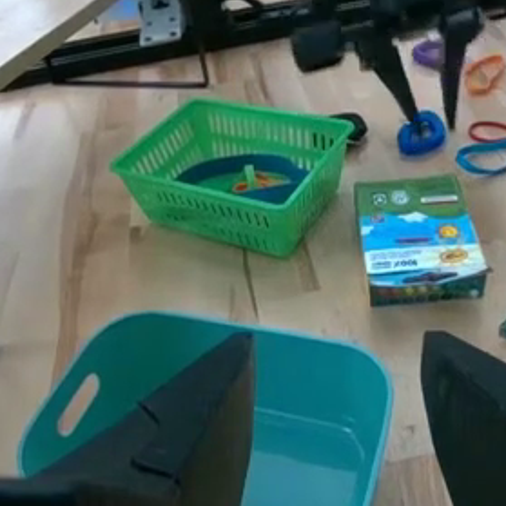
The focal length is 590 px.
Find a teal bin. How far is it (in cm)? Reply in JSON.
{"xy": [321, 379], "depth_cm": 28.8}
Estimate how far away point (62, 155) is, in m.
0.570
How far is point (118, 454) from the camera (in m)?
0.061
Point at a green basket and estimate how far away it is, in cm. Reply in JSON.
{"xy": [216, 127], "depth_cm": 49.4}
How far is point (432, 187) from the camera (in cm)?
40.7
